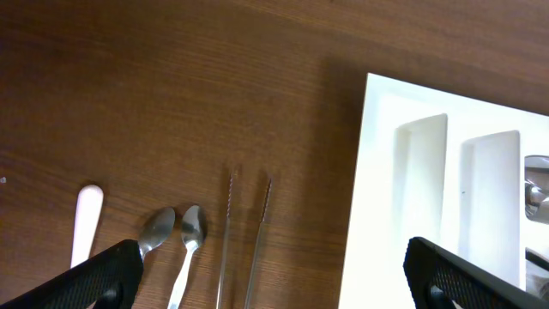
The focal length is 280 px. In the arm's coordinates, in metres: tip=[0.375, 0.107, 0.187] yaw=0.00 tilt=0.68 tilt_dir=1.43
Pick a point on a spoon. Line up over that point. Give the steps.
Spoon: at (159, 226)
Spot straight below the gripper: (253, 229)
Gap right in the image ≈ -0.092 m
Gap up in the image ≈ 0.003 m
Image right, in the arm's axes = (cos(yaw), sin(yaw)) = (cos(0.00), sin(0.00)) = (1.000, 0.000)
Image up, in the arm's axes = (-sin(yaw), cos(yaw)) = (0.000, 1.000)
Move = gap right × image right + gap up × image up = -0.092 × (1.000, 0.000) + 0.003 × (0.000, 1.000) = (-0.092, 0.003) m
Goal = tip + move = (0.375, 0.107) + (-0.092, 0.003) = (0.283, 0.110) m
Distance to move = √((-0.092)² + 0.003²) = 0.092 m
Lined up before the move (within 0.02 m)? 0.092 ≥ 0.02, so no
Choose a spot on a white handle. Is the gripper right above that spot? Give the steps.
White handle: at (90, 196)
Spot straight below the gripper: (253, 229)
Gap right in the image ≈ -0.160 m
Gap up in the image ≈ 0.031 m
Image right, in the arm's axes = (cos(yaw), sin(yaw)) = (cos(0.00), sin(0.00)) = (1.000, 0.000)
Image up, in the arm's axes = (-sin(yaw), cos(yaw)) = (0.000, 1.000)
Move = gap right × image right + gap up × image up = -0.160 × (1.000, 0.000) + 0.031 × (0.000, 1.000) = (-0.160, 0.031) m
Goal = tip + move = (0.375, 0.107) + (-0.160, 0.031) = (0.215, 0.138) m
Distance to move = √((-0.160)² + 0.031²) = 0.163 m
Lined up (within 0.02 m)? 0.163 ≥ 0.02, so no
